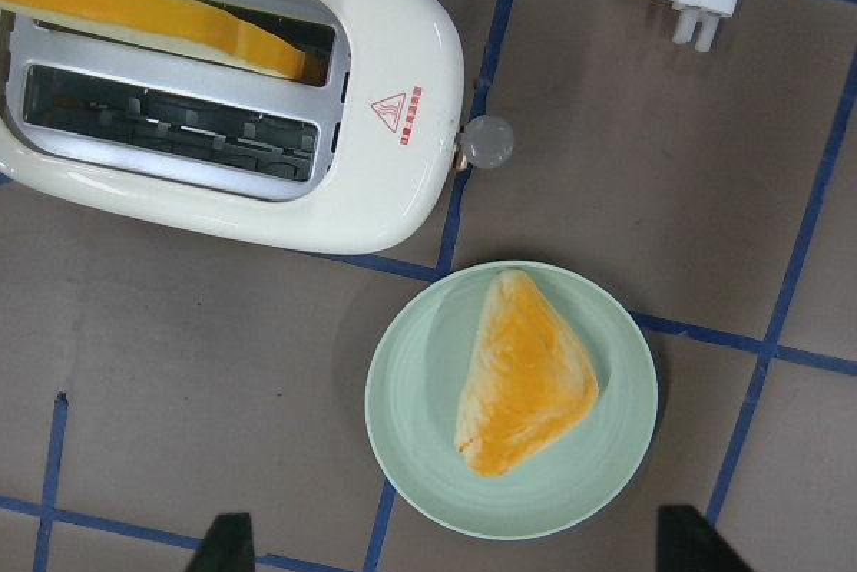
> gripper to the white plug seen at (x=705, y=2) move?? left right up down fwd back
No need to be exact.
17 cm to the right, 21 cm up, 27 cm forward.
